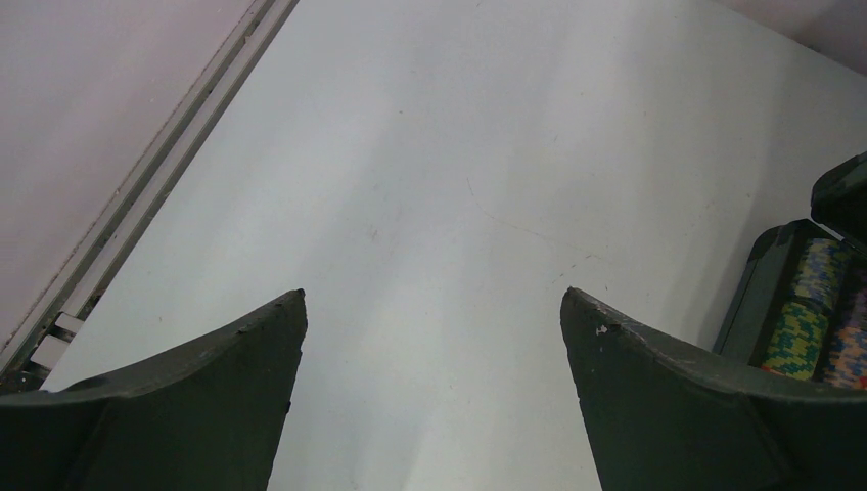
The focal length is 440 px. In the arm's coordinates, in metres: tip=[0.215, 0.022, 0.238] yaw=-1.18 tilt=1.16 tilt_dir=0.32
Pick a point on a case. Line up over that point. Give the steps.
Case: at (766, 296)
Going straight down, the gripper lands at: (390, 346)
Error right in the image: about 0.336 m
Error up in the image: about 0.042 m
Image right, in the arm's axes = (cos(yaw), sin(yaw)) = (cos(-1.18), sin(-1.18)) = (0.381, -0.925)
Image up, in the arm's axes = (-sin(yaw), cos(yaw)) = (0.925, 0.381)
Move = error right * image right + error up * image up = 0.336 * (0.381, -0.925) + 0.042 * (0.925, 0.381) = (0.167, -0.295) m
New position = tip + move = (0.215, 0.022) + (0.167, -0.295) = (0.382, -0.273) m
Length of the move = sqrt(0.167^2 + (-0.295)^2) = 0.339 m
Already lined up (within 0.02 m)? 0.339 >= 0.02, so no
